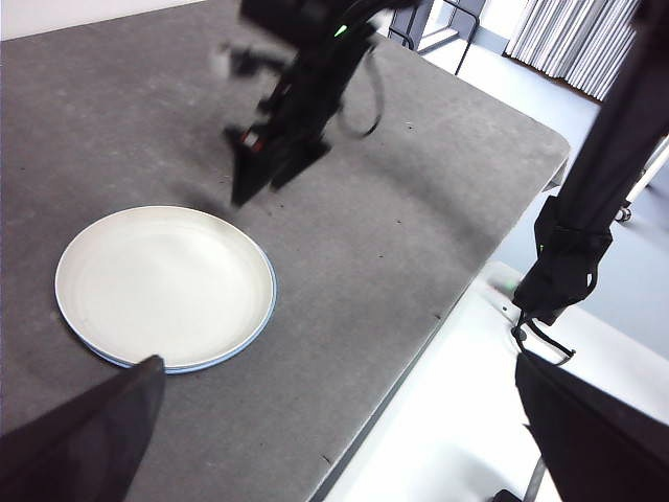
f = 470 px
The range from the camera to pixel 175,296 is 0.498 metres.
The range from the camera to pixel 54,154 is 0.602 metres.
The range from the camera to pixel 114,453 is 0.099 metres.
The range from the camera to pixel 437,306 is 0.577 metres.
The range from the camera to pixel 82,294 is 0.468 metres.
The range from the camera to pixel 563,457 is 0.099 metres.
